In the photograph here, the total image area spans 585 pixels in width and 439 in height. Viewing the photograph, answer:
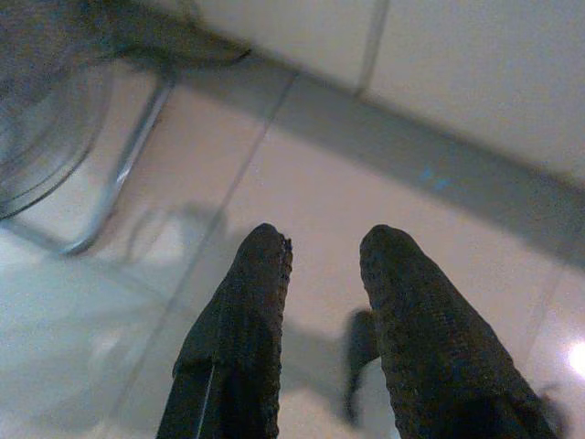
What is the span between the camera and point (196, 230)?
0.680 m

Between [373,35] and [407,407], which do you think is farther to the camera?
[373,35]

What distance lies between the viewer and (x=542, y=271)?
60.5cm

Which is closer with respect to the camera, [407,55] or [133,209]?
[407,55]

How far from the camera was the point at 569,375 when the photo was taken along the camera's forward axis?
577mm

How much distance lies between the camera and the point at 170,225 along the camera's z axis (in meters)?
0.687

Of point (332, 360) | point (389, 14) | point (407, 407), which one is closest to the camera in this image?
point (407, 407)

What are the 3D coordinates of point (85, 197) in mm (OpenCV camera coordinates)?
(-402, -45, 707)

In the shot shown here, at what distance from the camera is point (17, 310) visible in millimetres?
688

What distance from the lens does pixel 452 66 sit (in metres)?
0.471

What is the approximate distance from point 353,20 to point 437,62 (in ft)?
0.401

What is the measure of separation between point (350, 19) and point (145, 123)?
0.436m

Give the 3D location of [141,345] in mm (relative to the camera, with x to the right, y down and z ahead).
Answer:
(-273, 222, 656)

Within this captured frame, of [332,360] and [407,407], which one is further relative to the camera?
[332,360]

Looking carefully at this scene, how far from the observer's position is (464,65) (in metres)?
0.458

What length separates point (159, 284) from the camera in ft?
2.202

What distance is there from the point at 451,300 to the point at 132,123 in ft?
2.516

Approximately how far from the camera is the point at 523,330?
1.951 ft

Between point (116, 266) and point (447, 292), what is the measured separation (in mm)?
714

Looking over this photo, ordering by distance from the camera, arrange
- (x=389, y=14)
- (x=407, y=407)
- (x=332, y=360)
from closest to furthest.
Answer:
(x=407, y=407), (x=389, y=14), (x=332, y=360)

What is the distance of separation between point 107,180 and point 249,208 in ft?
0.931

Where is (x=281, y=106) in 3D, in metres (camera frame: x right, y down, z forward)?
(-0.026, -0.218, 0.708)

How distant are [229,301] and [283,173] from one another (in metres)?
0.620
